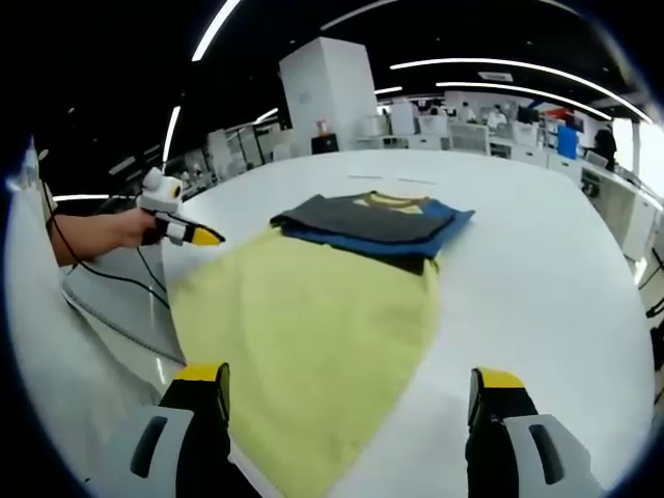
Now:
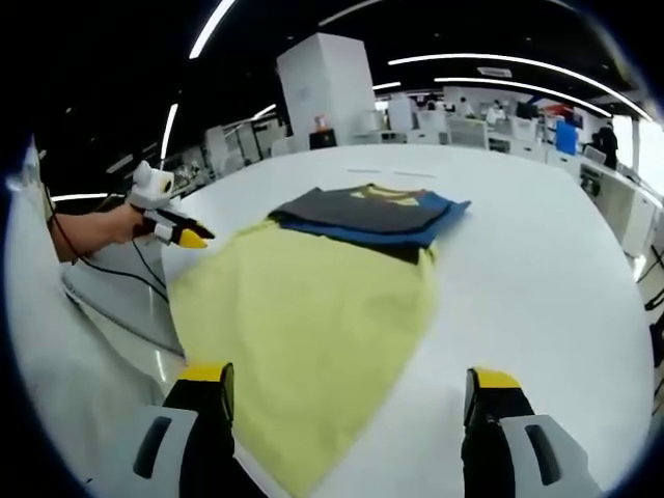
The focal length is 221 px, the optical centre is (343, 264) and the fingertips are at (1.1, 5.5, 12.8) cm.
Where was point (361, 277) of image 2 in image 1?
[365, 288]
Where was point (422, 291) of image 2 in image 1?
[427, 302]
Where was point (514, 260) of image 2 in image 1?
[518, 270]
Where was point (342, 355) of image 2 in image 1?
[347, 365]
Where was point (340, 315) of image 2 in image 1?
[345, 326]
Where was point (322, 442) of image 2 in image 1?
[326, 453]
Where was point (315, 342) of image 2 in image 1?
[320, 352]
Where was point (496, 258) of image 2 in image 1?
[500, 268]
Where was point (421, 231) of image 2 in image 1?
[426, 242]
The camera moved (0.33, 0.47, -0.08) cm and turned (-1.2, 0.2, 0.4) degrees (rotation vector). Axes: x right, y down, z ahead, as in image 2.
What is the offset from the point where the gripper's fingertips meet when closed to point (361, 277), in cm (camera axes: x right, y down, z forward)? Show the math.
Match in image 1: (365, 288)
Lens distortion: small
With the camera's turn undone = (365, 288) rotated by (1.2, -0.2, -0.4) degrees = (364, 283)
Parallax in y = 283 - 277 = 6 px, too small to triangulate
Depth ≈ 21.1 cm
Right of the camera = (x - centre x) * depth / focal length = (361 - 343) * 21.1 / 221 = 1.7 cm
Down from the camera = (y - centre y) * depth / focal length = (277 - 264) * 21.1 / 221 = 1.2 cm
Offset = (right, down, depth) - fingertips = (1.7, 1.2, 21.1) - (1.1, 5.5, 12.8) = (0.6, -4.3, 8.3) cm
Would the fingertips close on that exact spot? no
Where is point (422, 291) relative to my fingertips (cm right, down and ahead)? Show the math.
Match in image 1: (427, 302)
Lens distortion: small
With the camera's turn undone = (427, 302) rotated by (1.2, -0.2, -0.4) degrees = (426, 297)
Parallax in y = 297 - 291 = 6 px, too small to triangulate
Depth ≈ 17.6 cm
Right of the camera ≈ 6.7 cm
Down from the camera ≈ 2.2 cm
Offset = (right, down, depth) - fingertips = (6.7, 2.2, 17.6) - (1.1, 5.5, 12.8) = (5.6, -3.3, 4.8) cm
Would the fingertips close on that exact spot? no
